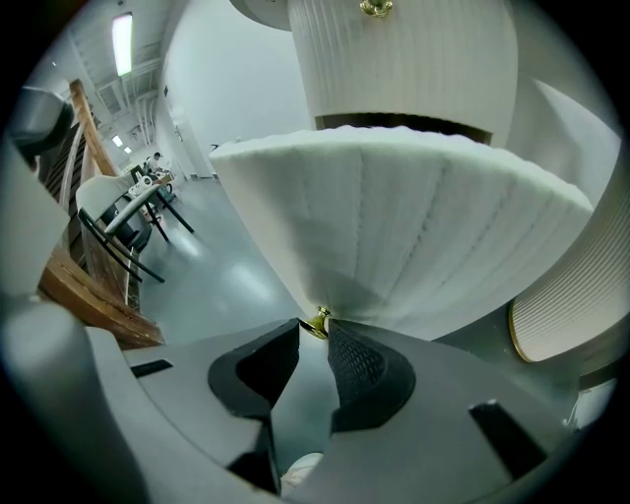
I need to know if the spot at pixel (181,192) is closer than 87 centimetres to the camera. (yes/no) no
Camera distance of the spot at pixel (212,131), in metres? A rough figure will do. ~1.19 metres
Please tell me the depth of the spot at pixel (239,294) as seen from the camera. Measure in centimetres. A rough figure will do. ~56 centimetres
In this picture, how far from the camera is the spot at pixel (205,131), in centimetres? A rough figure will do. ~126 centimetres
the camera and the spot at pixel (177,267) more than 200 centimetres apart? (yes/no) no
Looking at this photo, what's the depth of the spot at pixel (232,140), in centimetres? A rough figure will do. ~112 centimetres
